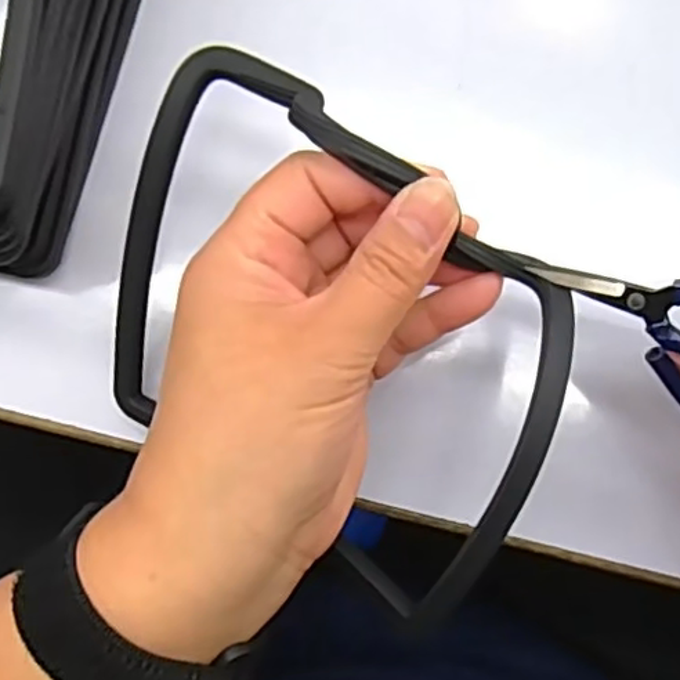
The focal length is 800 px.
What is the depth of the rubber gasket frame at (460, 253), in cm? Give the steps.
Opposite edges: (135, 186), (534, 483)
Physical size ≈ 16.1 cm
Size in pixels = √((534 − 135)² + (483 − 186)²) = 497 px
Depth = focal length × physical size / size in pixels = 800 × 16.1 / 497 = 25.9 cm
